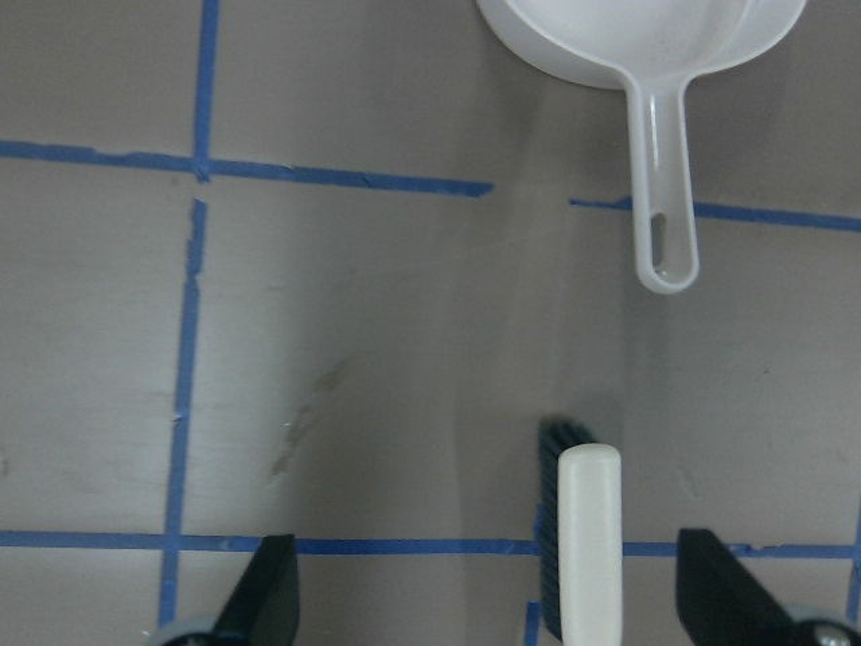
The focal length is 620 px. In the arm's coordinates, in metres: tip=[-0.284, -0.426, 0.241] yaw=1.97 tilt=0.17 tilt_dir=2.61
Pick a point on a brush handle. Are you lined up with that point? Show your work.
Brush handle: pixel (589, 537)
Spot straight below the gripper: (403, 410)
Gap right in the picture ≈ 0.106 m
Gap up in the picture ≈ -0.073 m
Picture right, in the arm's axes = (cos(yaw), sin(yaw)) = (cos(1.97), sin(1.97)) = (-0.389, 0.921)
Picture up, in the arm's axes = (-sin(yaw), cos(yaw)) = (-0.921, -0.389)
Move = gap right × picture right + gap up × picture up = 0.106 × (-0.389, 0.921) + (-0.073) × (-0.921, -0.389) = (0.026, 0.126) m
New position = tip + move = (-0.284, -0.426) + (0.026, 0.126) = (-0.258, -0.300) m
Distance to move = √(0.026² + 0.126²) = 0.129 m
Lined up (within 0.02 m)? 0.129 ≥ 0.02, so no
